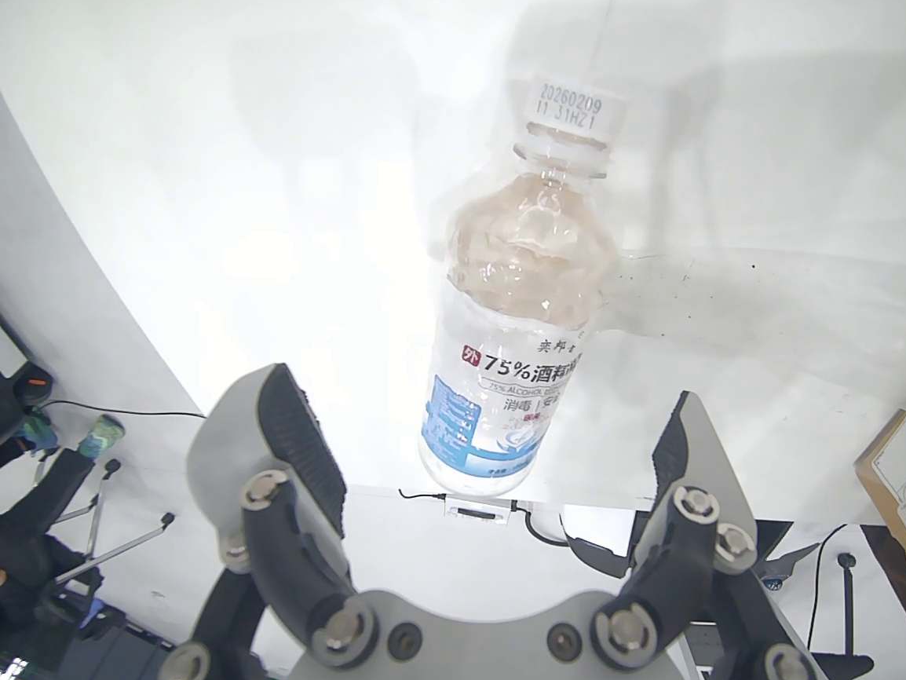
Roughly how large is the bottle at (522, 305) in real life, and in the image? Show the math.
Actual size: about 16.9 cm
Edge pixels: (486, 496), (566, 83)
Size in the image = sqrt((566 - 486)^2 + (496 - 83)^2) = 421 px
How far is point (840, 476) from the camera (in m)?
0.245
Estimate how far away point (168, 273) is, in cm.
20.5
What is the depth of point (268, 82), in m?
0.138
